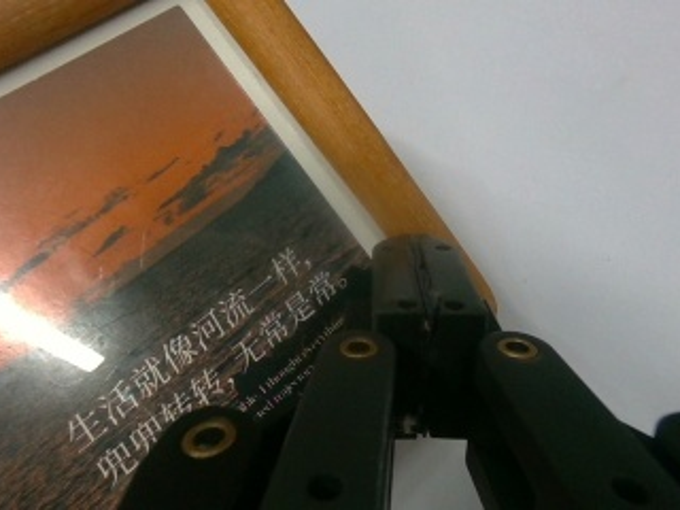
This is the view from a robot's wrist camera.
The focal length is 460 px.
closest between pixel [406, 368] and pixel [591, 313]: Pixel [406, 368]
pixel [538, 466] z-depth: 2in
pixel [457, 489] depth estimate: 4in
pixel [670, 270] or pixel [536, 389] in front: Pixel [536, 389]
